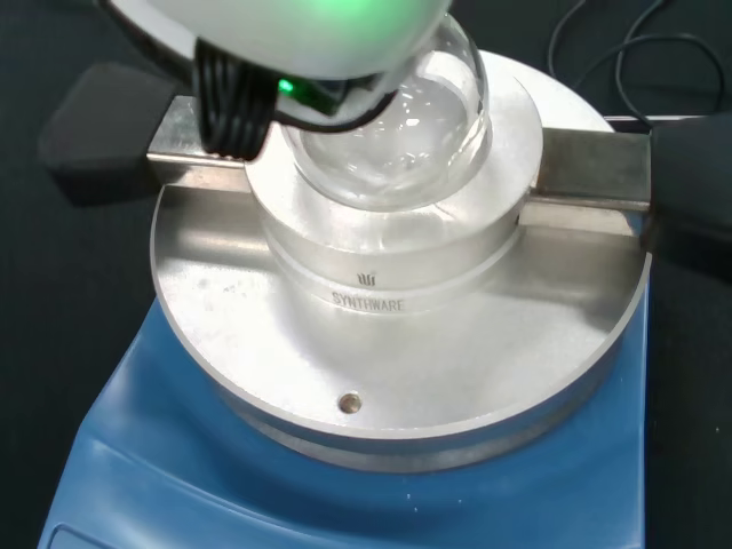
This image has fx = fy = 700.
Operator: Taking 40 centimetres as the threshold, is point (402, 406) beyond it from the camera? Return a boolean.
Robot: false
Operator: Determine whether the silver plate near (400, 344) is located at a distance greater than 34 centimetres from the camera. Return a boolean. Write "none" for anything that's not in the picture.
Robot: false
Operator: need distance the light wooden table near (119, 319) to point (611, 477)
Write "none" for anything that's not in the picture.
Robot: none
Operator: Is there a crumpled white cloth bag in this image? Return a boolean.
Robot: false
